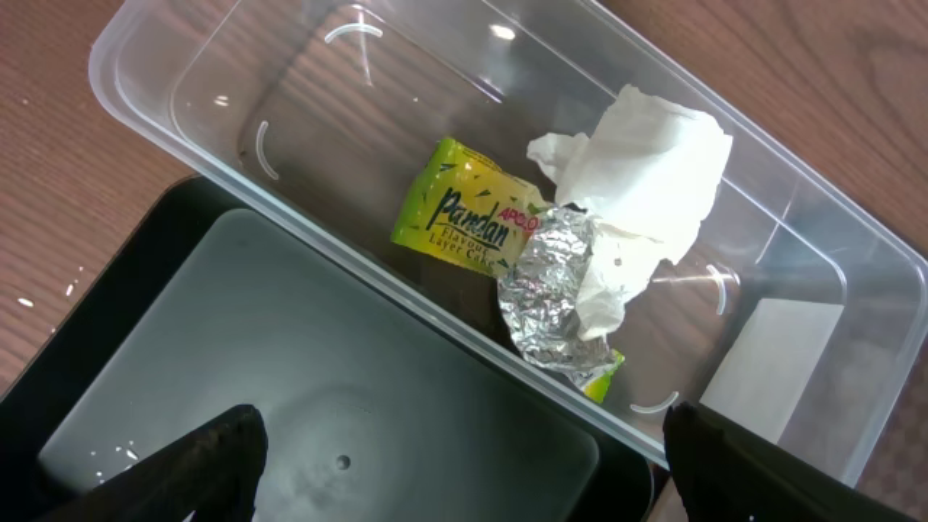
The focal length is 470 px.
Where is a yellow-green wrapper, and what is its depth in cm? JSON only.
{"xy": [469, 222], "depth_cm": 23.2}
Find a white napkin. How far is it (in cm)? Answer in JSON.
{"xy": [635, 173], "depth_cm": 20.2}
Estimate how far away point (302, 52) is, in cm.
24.8
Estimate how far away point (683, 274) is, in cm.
28.2
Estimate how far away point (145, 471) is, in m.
0.065
